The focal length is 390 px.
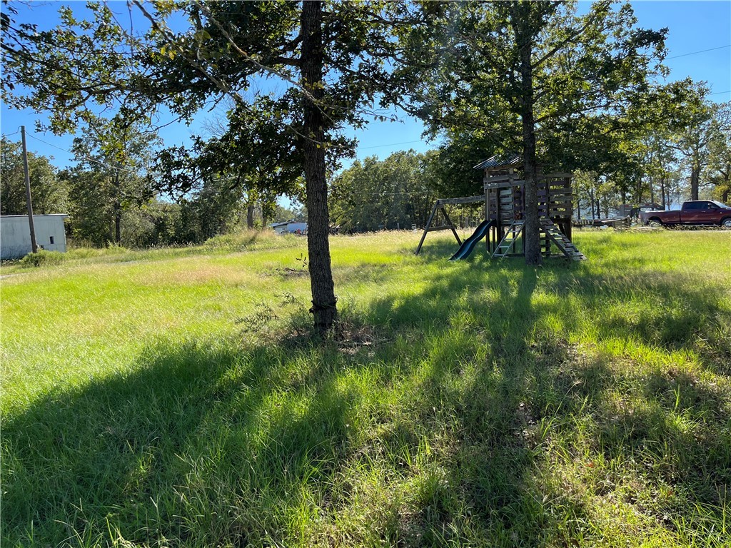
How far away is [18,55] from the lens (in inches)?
100

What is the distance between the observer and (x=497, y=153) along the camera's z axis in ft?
32.9

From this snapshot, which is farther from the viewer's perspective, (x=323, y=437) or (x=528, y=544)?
(x=323, y=437)

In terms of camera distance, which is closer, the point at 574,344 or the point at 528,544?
the point at 528,544

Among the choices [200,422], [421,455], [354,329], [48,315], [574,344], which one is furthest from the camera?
[48,315]

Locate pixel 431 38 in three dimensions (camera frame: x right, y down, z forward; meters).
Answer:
(0.82, -2.95, 4.87)

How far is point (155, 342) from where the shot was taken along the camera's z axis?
515 cm

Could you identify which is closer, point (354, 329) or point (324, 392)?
point (324, 392)

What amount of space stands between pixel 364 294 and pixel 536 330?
11.7 feet

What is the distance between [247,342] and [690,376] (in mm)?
4637

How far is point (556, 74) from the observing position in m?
9.43

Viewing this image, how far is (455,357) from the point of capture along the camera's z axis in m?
4.05

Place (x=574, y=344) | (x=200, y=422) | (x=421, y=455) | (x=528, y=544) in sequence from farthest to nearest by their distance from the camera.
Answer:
1. (x=574, y=344)
2. (x=200, y=422)
3. (x=421, y=455)
4. (x=528, y=544)

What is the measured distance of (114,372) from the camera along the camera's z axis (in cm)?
409

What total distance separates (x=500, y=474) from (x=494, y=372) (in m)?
1.41

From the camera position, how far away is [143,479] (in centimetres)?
244

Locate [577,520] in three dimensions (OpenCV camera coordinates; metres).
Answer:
(1.10, 1.29, 2.03)

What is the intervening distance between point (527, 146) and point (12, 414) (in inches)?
400

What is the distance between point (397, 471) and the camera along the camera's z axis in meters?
2.47

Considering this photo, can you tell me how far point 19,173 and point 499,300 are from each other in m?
49.9

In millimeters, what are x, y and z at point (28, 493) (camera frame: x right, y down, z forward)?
(-2041, 1331, 2365)

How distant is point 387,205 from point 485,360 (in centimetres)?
5570

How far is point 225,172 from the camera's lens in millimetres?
5113
